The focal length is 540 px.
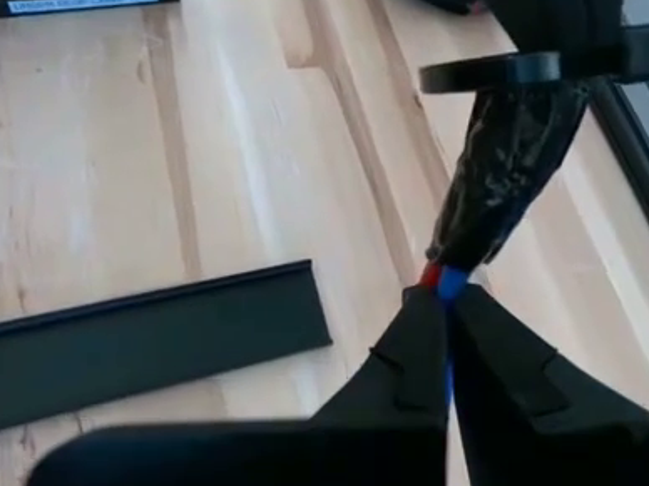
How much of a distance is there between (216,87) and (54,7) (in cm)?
11.3

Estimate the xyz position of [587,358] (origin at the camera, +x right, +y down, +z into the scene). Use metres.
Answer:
(0.163, 0.072, 0.320)

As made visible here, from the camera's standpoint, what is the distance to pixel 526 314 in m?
0.33

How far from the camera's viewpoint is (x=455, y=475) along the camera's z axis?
285mm

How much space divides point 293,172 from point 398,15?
0.17m

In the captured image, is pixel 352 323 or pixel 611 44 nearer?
pixel 611 44

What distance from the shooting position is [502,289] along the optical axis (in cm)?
33.1

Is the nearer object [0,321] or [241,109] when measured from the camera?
[0,321]

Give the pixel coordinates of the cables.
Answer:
[444,278]

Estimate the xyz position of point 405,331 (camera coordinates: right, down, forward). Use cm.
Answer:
(1.3, 1.3, 8.3)

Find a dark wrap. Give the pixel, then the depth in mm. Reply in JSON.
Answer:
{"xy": [505, 176], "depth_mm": 92}

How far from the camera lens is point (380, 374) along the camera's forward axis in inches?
2.73

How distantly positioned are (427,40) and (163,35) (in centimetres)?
18.8

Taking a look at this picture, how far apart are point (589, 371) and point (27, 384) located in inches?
11.99

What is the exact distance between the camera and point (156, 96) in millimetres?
358

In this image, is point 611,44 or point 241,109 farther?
point 241,109

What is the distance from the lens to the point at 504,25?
92 millimetres

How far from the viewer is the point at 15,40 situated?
0.36 m

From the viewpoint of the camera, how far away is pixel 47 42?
36.4 cm
